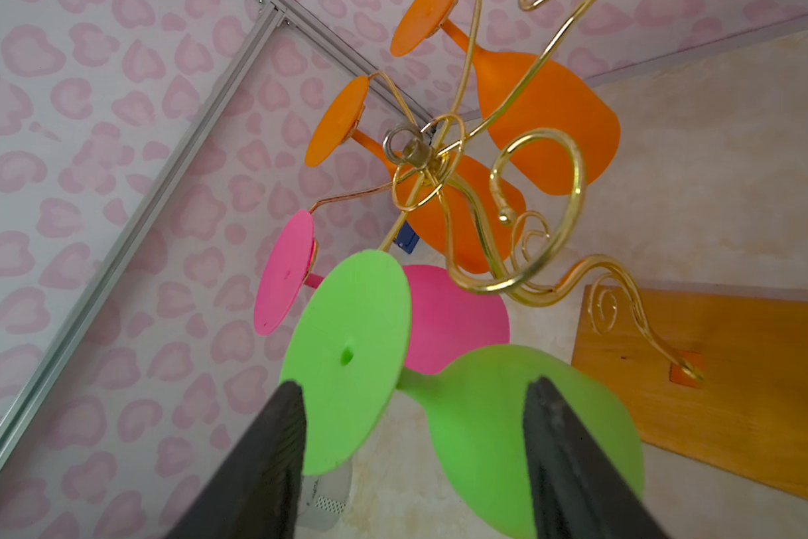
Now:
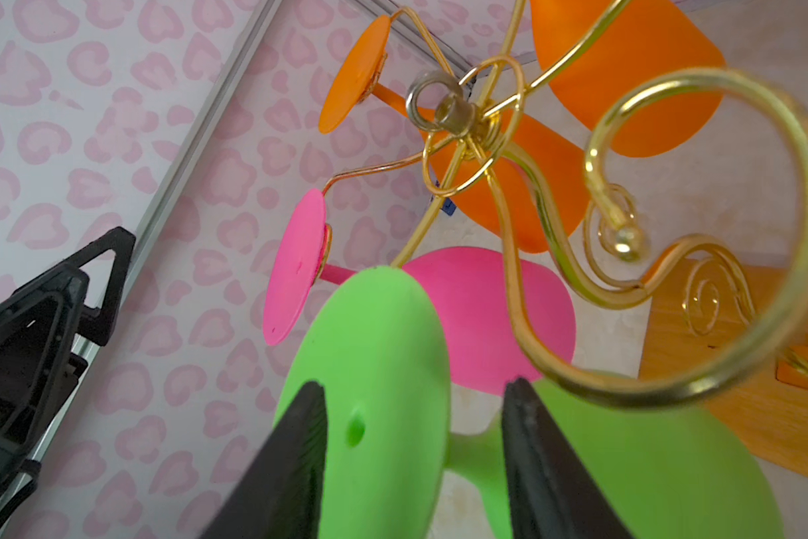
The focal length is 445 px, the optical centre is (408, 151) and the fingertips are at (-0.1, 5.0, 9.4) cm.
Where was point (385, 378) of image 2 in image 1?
[369, 317]
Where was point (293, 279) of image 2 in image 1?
[280, 289]
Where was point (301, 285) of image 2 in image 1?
[288, 294]
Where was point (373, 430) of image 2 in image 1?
[360, 356]
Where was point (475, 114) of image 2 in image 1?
[431, 153]
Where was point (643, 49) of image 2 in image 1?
[556, 113]
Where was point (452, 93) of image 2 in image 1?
[415, 138]
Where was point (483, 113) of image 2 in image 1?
[437, 153]
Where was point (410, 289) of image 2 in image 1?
[392, 262]
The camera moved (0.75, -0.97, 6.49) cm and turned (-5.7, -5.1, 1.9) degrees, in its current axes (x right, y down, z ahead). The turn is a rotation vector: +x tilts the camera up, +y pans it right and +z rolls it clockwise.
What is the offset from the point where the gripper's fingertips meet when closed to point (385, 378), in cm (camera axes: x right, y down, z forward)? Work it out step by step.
Same point in image 1: (369, 317)
Lens distortion: small
With the camera's turn undone = (369, 317) rotated by (5.7, 5.1, -1.9) degrees = (414, 268)
Parallax in y = 268 - 378 = -110 px
Pixels from centre = 268 - 151 = 117 px
Depth = (focal length * move down - pixels from centre * move ahead) / parallax = (445 * (-0.97) - 117 * 6.49) / (-110) = (-431.65 - 759.33) / (-110) = -1190.98 / (-110) = 10.8 cm
Right of the camera ≈ -0.6 cm
Down from the camera ≈ 5.1 cm
From the fingertips = (right, down, depth) - fingertips = (-0.6, 5.1, 10.8) - (-0.1, 5.0, 9.4) = (-0.5, 0.1, 1.4) cm
Between the fingers? maybe
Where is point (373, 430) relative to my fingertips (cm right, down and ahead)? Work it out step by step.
Same point in image 1: (360, 356)
Lens distortion: small
With the camera's turn undone = (360, 356) rotated by (5.7, 5.1, -1.9) degrees = (407, 304)
Parallax in y = 304 - 430 = -126 px
Pixels from centre = 304 - 151 = 153 px
Depth = (focal length * move down - pixels from centre * move ahead) / parallax = (445 * (-0.97) - 153 * 6.49) / (-126) = (-431.65 - 992.97) / (-126) = -1424.62 / (-126) = 11.3 cm
Right of the camera ≈ -0.9 cm
Down from the camera ≈ 6.6 cm
From the fingertips = (right, down, depth) - fingertips = (-0.9, 6.6, 11.3) - (-0.1, 5.0, 9.4) = (-0.8, 1.6, 1.9) cm
Between the fingers? no
